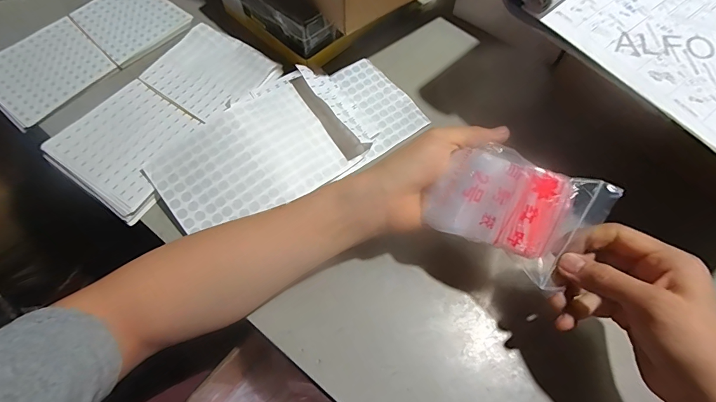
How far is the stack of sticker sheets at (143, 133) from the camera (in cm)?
42.3
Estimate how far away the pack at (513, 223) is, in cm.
30.1
